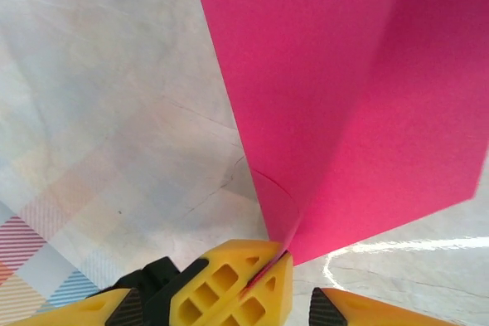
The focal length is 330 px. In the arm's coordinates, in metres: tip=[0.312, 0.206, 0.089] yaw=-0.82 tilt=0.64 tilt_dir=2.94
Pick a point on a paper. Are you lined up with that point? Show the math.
Paper: at (348, 106)
Where the gripper would land, going straight down: (319, 146)
Offset right in the picture ≈ 0.006 m
Offset up in the picture ≈ 0.023 m
Picture right, in the arm's axes = (cos(yaw), sin(yaw)) = (cos(-0.82), sin(-0.82)) = (0.682, -0.731)
Picture up, in the arm's axes = (-sin(yaw), cos(yaw)) = (0.731, 0.682)
Move = offset right × picture right + offset up × picture up = 0.006 × (0.682, -0.731) + 0.023 × (0.731, 0.682) = (0.021, 0.011) m
Goal = tip + move = (0.312, 0.206) + (0.021, 0.011) = (0.333, 0.217) m
Length of the move = √(0.021² + 0.011²) = 0.024 m
Lined up (within 0.02 m)? 0.024 ≥ 0.02, so no
